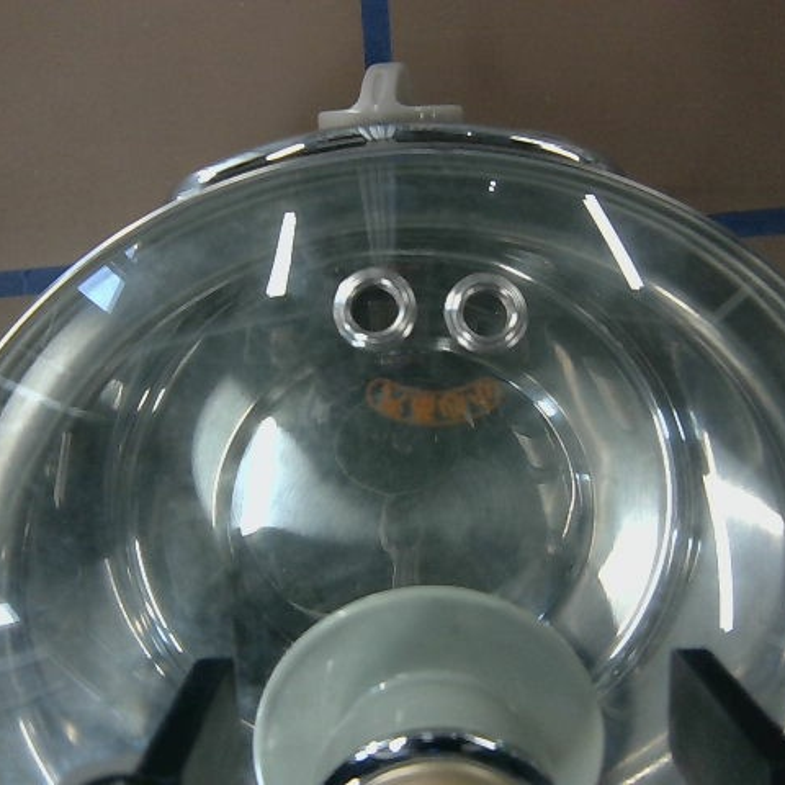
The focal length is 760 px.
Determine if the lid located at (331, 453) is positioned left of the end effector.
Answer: yes
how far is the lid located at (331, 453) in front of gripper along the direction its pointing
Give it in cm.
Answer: For the fingertips to be even with the lid located at (331, 453), the arm must advance 10.1 cm.
